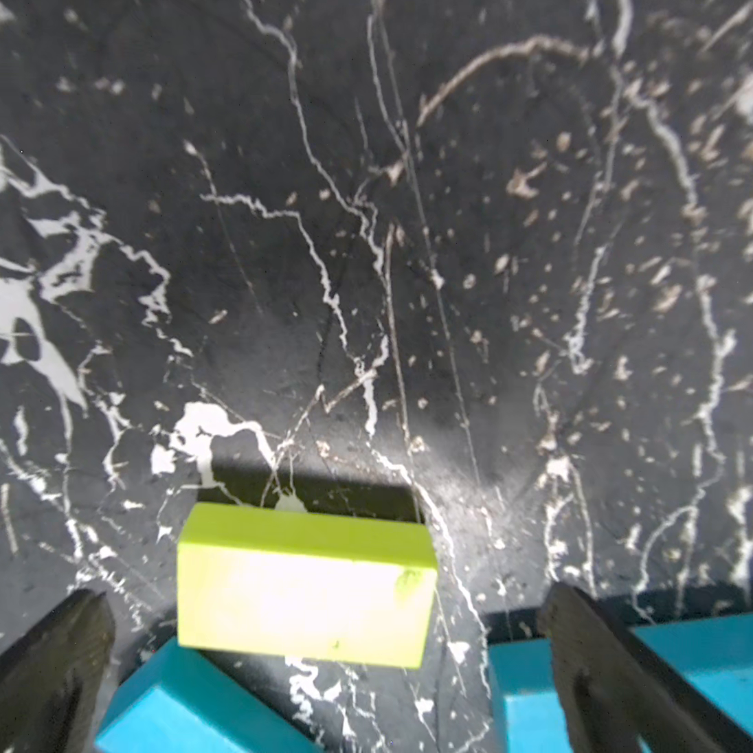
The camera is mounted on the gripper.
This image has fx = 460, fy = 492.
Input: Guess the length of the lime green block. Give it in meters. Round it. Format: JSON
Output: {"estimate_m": 0.06}
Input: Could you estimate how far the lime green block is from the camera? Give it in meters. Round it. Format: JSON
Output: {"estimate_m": 0.11}
